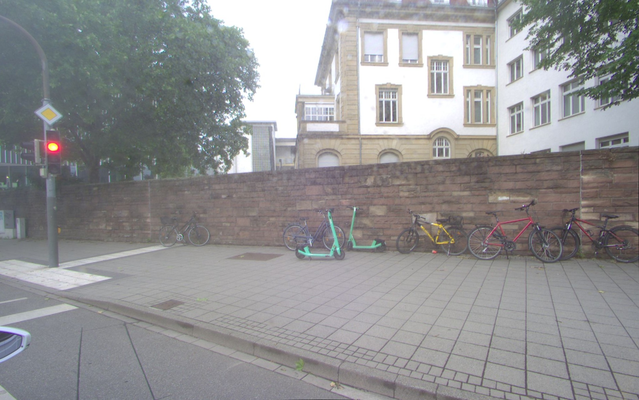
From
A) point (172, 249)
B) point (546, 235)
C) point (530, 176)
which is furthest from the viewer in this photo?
point (172, 249)

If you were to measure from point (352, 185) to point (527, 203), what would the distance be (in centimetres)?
416

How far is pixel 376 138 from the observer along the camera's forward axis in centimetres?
2425

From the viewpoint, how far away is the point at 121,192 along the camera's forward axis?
12.9 m

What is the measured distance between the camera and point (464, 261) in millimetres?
7113

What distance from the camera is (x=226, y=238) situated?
10.8 meters

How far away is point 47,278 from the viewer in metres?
7.15

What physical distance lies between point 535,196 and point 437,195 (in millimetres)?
2080

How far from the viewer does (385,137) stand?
79.5 ft

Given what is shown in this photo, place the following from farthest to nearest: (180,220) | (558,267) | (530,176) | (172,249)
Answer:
1. (180,220)
2. (172,249)
3. (530,176)
4. (558,267)

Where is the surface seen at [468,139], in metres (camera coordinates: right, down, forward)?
(11.38, -4.86, 24.98)

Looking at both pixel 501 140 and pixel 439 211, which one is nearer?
pixel 439 211

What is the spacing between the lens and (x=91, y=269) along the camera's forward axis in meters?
7.84

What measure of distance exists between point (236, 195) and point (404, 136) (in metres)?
17.1

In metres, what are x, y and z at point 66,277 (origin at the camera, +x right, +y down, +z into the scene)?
(-5.55, 1.50, 7.15)

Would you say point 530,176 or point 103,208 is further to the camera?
point 103,208

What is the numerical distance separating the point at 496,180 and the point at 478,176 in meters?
0.40

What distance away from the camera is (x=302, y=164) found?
23.9 m

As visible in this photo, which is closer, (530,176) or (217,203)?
(530,176)

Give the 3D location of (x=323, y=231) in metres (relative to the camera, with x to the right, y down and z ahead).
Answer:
(0.12, 0.66, 8.98)

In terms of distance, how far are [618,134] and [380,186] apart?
15.2m

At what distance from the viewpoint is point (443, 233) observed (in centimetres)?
789

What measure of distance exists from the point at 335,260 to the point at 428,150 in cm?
1953
